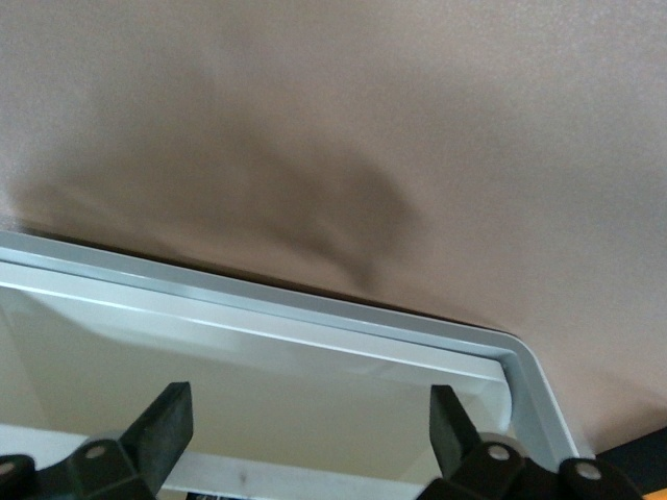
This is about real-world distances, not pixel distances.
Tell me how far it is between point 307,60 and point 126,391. ~21 centimeters.
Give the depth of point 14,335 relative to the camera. ~20 centimeters.
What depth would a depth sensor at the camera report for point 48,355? ~21 centimeters.
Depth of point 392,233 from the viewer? ~18 centimeters.
